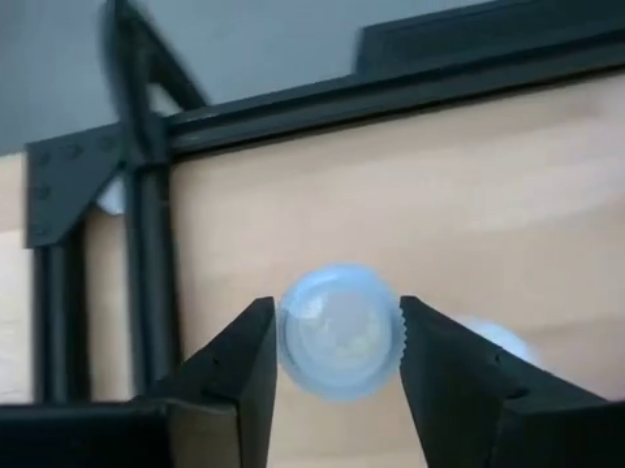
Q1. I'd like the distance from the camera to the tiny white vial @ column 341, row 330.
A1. It's roughly 4 in from the lens.

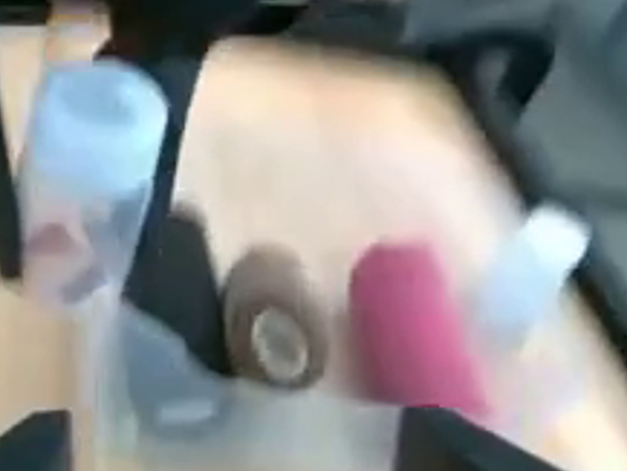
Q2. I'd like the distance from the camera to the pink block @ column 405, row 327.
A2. It's roughly 16 in from the lens.

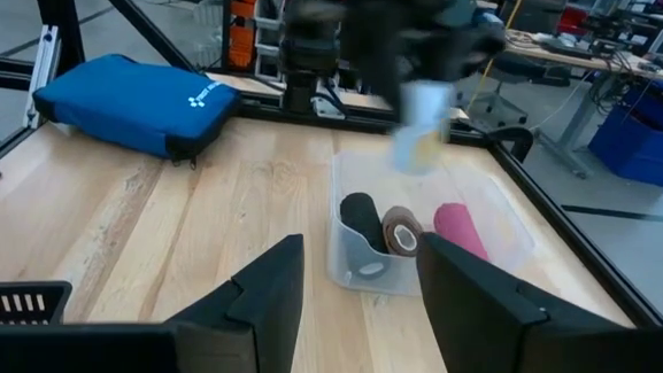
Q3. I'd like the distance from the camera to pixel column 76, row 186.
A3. It's roughly 16 in from the lens.

